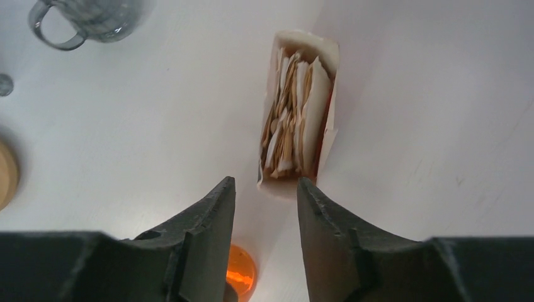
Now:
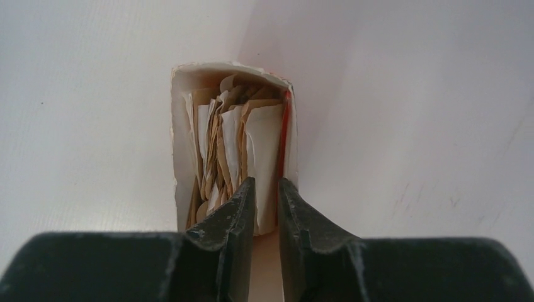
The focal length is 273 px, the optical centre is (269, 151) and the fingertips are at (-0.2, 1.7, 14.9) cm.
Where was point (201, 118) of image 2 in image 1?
[284, 65]
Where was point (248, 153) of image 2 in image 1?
[309, 93]
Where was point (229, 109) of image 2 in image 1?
[302, 61]
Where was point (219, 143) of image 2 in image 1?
[294, 79]
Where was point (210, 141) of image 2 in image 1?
[287, 78]
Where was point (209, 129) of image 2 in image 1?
[288, 71]
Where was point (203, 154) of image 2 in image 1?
[281, 85]
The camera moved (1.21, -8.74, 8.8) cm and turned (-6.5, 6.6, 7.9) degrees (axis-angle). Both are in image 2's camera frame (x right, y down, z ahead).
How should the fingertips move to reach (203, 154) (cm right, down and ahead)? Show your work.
Same point in image 1: (281, 85)
Lens distortion: small
With the camera's turn undone = (281, 85) rotated by (6.5, -6.6, -7.9) degrees = (238, 52)
Shift in y = 52 - 154 = -102 px
Pixels from centre = 52 - 151 = -99 px
Depth = (focal length × move down - pixels from centre × move ahead) / shift = (273 × (-8.74) - (-99) × 8.8) / (-102) = (-2386.02 - (-871.2)) / (-102) = -1514.82 / (-102) = 14.9 cm
Right of the camera = (x - centre x) × depth / focal length = (203 - 269) × 14.9 / 273 = -3.6 cm
Down from the camera = (y - centre y) × depth / focal length = (154 - 151) × 14.9 / 273 = 0.2 cm
Offset = (right, down, depth) - fingertips = (-3.6, 0.2, 14.9) - (-0.2, 1.7, 14.9) = (-3.4, -1.5, 0.0) cm
If I closed now, would that point be between the fingertips? maybe
